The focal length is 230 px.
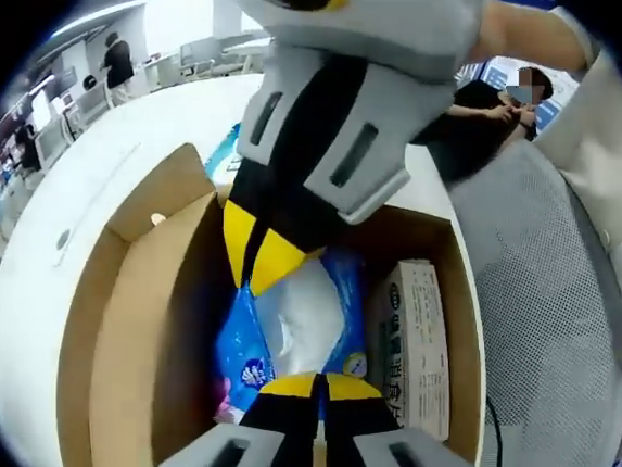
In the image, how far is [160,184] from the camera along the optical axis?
138 mm

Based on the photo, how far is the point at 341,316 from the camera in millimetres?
126

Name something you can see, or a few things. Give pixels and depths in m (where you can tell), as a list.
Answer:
- small white carton (415, 348): 0.105 m
- blue soft pack (290, 331): 0.123 m
- shoe box (127, 342)

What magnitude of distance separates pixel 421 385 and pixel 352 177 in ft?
0.360

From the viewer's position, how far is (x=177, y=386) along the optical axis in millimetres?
79

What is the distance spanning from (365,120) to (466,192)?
28.5cm

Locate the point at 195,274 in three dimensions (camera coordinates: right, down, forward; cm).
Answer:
(-6.2, 2.0, 11.1)

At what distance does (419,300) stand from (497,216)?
0.699 feet

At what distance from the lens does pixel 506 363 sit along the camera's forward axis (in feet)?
0.513

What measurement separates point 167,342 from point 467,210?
352mm

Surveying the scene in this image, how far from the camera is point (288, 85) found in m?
0.083

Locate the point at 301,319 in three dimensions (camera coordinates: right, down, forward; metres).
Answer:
(-0.006, 0.050, 0.126)

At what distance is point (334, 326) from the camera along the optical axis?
0.403ft

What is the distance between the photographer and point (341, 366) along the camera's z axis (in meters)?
0.108

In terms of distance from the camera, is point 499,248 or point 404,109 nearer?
point 404,109

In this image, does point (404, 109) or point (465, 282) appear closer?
point (404, 109)

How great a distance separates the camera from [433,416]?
80mm

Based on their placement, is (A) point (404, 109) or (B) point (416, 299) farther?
(B) point (416, 299)
